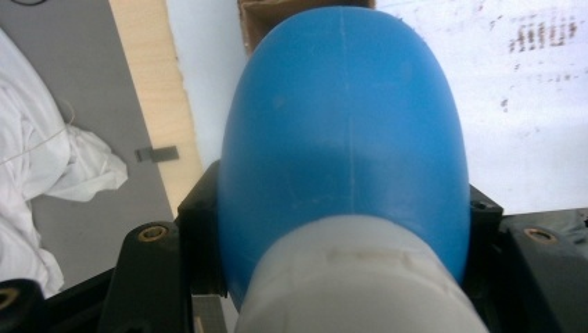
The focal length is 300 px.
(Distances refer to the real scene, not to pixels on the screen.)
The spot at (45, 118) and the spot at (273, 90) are 54.3 in apart.
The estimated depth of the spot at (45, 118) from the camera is 43.2 in.
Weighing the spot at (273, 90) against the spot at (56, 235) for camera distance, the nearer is the spot at (273, 90).
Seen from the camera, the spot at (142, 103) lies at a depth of 17.3 in.
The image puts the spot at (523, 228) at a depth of 2.8 in.
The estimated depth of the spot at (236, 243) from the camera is 2.8 in.
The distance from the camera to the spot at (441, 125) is 2.8 in.
